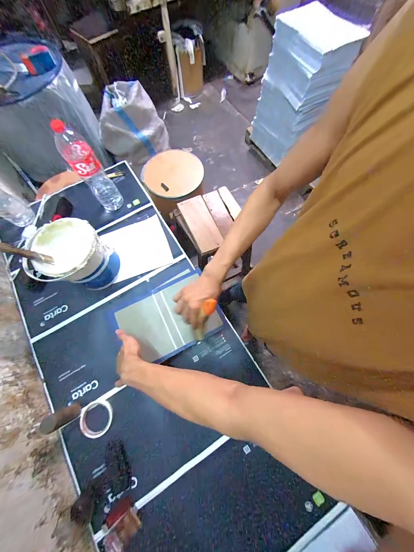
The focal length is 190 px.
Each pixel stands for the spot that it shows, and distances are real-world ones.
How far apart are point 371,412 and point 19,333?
37.77 inches

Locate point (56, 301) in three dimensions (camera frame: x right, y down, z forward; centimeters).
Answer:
(-56.8, 9.8, 70.5)

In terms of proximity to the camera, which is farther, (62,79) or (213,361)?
(62,79)

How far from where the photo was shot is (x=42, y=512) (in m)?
0.473

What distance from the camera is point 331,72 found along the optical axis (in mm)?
1269

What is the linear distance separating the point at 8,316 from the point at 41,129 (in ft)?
3.777

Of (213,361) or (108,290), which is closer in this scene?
(213,361)

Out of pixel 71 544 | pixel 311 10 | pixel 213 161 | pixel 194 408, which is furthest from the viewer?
pixel 213 161

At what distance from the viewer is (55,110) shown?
3.417 ft

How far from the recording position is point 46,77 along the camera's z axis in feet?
3.302

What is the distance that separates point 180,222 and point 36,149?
1147mm

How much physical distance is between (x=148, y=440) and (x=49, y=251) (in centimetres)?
66.6

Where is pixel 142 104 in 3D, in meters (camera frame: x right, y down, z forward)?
(-0.417, -1.112, 1.212)

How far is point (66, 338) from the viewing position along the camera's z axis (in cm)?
66.7

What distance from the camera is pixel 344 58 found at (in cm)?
122.6

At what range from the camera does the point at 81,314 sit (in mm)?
687

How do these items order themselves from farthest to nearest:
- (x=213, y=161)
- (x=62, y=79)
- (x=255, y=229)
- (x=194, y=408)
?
1. (x=213, y=161)
2. (x=62, y=79)
3. (x=255, y=229)
4. (x=194, y=408)

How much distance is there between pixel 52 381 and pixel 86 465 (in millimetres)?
277

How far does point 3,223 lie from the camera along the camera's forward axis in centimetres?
83.9

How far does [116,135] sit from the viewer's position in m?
1.277

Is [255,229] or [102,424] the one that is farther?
[102,424]

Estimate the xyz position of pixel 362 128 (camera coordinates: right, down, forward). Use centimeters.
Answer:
(16.5, -15.6, 19.7)

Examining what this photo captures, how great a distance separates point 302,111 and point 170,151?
1105 mm
